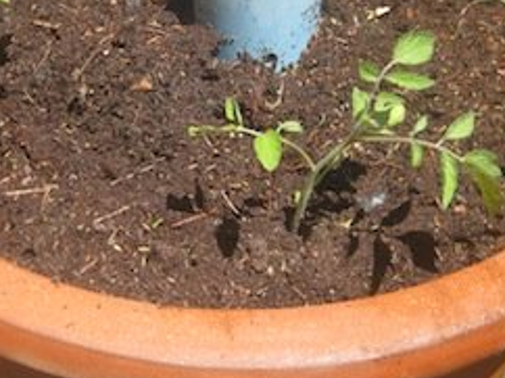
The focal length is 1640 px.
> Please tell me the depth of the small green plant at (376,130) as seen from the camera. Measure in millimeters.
902 mm.
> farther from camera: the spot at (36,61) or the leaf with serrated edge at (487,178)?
The spot at (36,61).
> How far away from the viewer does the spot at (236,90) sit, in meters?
0.996 m.
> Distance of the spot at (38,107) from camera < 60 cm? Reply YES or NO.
NO.
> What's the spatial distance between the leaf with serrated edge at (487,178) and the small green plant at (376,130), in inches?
3.0 in.
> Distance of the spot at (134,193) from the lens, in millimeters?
946 mm.
